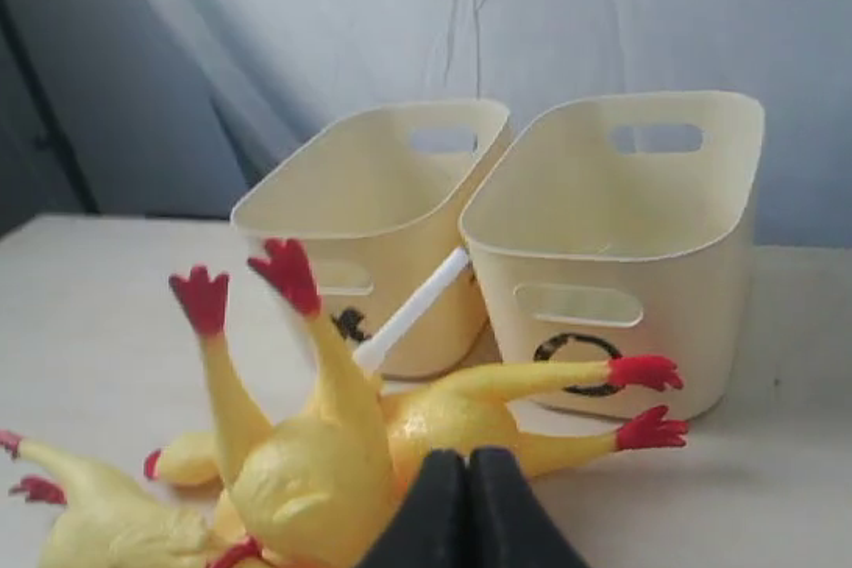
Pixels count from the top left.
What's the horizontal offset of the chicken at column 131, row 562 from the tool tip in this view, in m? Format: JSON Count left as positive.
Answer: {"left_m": 0.171}
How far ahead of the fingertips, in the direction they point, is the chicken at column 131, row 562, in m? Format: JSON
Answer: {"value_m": 0.231}
